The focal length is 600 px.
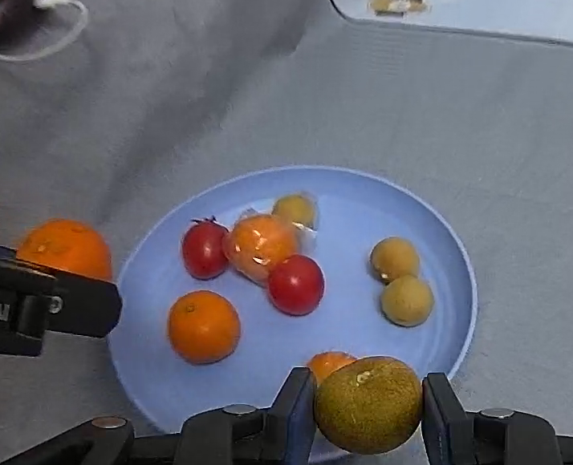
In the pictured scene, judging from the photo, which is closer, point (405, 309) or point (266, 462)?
point (266, 462)

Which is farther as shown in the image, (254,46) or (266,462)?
(254,46)

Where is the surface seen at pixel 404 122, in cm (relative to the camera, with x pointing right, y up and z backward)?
(8.9, 8.5, -44.8)

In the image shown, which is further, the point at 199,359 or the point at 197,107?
the point at 197,107

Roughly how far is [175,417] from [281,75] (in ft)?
1.039

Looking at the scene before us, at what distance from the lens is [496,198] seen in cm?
37.9

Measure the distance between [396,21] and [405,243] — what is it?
12.57 inches

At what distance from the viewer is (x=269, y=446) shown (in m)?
0.098

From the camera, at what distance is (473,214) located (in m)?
0.374

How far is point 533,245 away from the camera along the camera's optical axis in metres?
0.346

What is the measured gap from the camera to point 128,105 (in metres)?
0.376

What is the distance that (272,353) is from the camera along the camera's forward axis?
0.316 metres

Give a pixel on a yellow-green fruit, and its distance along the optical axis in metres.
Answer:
(368, 405), 0.128 metres

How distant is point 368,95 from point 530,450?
42.7 cm

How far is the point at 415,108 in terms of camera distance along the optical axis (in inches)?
18.08

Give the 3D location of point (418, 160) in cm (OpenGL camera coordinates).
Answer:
(9.3, 5.1, -41.7)

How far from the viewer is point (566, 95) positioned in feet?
1.456

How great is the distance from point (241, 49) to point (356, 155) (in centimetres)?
12.7
